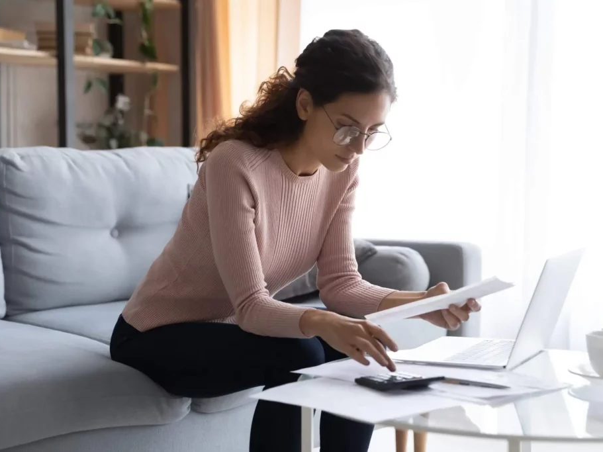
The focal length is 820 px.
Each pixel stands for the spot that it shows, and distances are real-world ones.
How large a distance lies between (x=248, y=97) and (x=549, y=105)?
118 cm

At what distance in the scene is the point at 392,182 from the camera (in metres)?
3.06

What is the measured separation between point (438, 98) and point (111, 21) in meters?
1.33

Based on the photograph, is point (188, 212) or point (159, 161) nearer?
point (188, 212)

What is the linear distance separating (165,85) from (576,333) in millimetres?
1977

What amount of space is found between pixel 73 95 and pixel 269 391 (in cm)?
213

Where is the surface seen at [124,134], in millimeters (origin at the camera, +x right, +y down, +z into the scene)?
(-705, -364, 3282)

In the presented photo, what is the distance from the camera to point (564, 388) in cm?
112

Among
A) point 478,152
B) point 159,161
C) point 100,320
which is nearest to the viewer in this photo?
point 100,320

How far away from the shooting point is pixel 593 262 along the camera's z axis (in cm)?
267

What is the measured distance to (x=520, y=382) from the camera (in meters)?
1.09

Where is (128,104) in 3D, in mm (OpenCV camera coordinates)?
(-706, -498, 3362)

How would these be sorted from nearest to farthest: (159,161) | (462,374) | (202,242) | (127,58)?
(462,374), (202,242), (159,161), (127,58)

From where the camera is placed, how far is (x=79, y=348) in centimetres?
161

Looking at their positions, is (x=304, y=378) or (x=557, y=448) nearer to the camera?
(x=304, y=378)

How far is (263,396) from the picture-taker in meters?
1.02

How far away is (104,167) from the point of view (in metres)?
2.15

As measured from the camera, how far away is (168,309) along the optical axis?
147 cm

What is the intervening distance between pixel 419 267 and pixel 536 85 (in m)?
0.94

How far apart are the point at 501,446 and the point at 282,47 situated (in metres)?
1.74

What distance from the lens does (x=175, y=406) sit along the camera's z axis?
150cm

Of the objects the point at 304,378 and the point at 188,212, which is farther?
the point at 188,212

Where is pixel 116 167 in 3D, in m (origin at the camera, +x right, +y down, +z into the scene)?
(-0.49, -0.15, 2.17)
